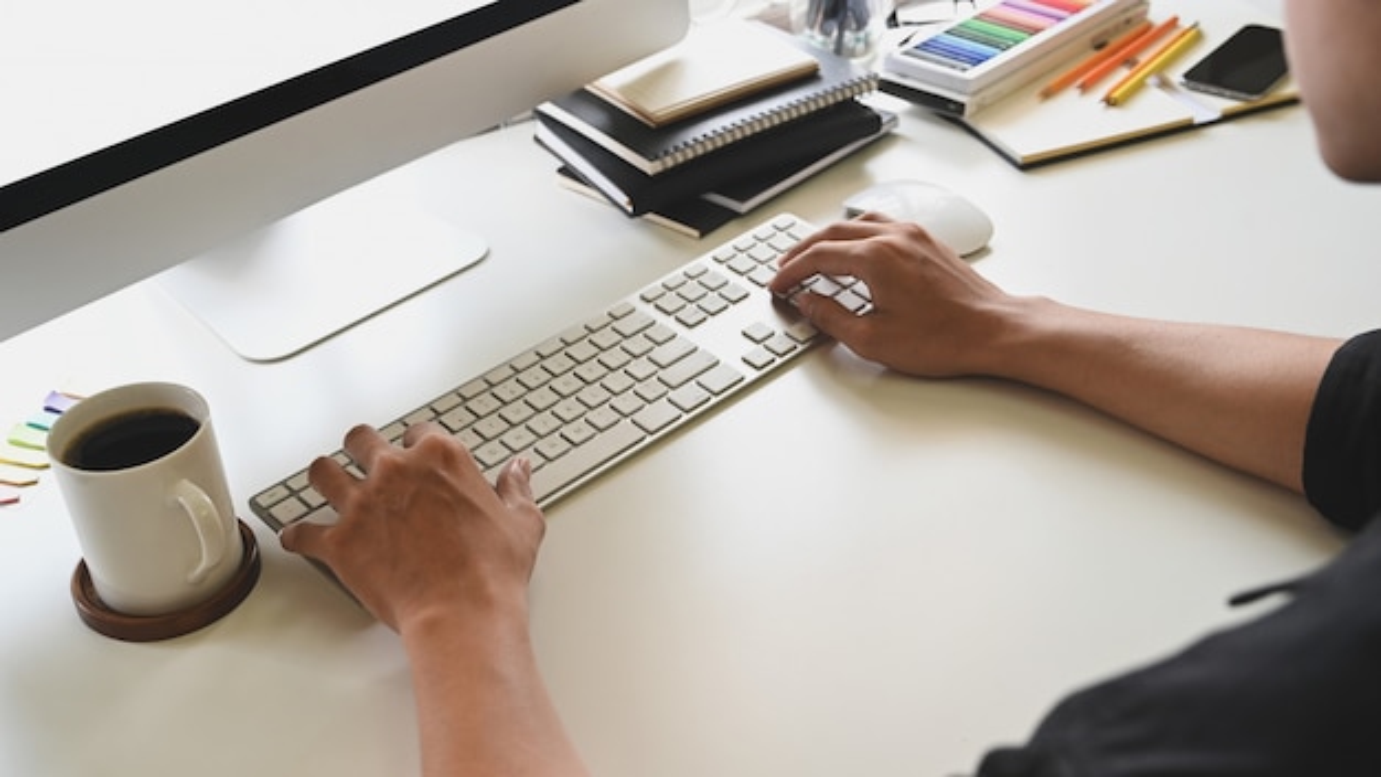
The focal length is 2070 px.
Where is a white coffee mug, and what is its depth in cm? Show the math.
Position in the image: (146, 497)
Endpoints: (115, 389), (179, 610)
Size in pixels = √((179 - 115)² + (610 - 389)²) = 230 px
Real size ≈ 11.2 cm
Depth = focal length × real size / size in pixels = 2070 × 11.2 / 230 = 100.8 cm
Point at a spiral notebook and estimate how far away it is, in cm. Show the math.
Position in the image: (709, 122)
Endpoints: (541, 118), (876, 82)
Size in pixels = √((876 - 541)² + (118 - 82)²) = 337 px
Real size ≈ 21.2 cm
Depth = focal length × real size / size in pixels = 2070 × 21.2 / 337 = 130.2 cm
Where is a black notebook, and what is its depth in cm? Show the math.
Position in the image: (711, 166)
Endpoints: (557, 157), (887, 126)
Size in pixels = √((887 - 557)² + (157 - 126)²) = 331 px
Real size ≈ 21.0 cm
Depth = focal length × real size / size in pixels = 2070 × 21.0 / 331 = 131.3 cm
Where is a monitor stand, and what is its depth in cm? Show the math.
Position in the image: (320, 270)
Endpoints: (184, 305), (479, 239)
Size in pixels = √((479 - 184)² + (305 - 239)²) = 302 px
Real size ≈ 18.2 cm
Depth = focal length × real size / size in pixels = 2070 × 18.2 / 302 = 124.7 cm
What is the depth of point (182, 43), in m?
1.049
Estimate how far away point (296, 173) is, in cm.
112.4
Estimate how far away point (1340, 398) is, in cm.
106.5
